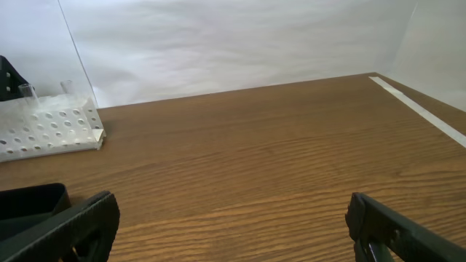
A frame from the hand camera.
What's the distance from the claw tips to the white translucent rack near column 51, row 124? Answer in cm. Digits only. 44.6
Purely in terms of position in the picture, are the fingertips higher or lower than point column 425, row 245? higher
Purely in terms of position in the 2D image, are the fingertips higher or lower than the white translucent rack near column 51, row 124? lower
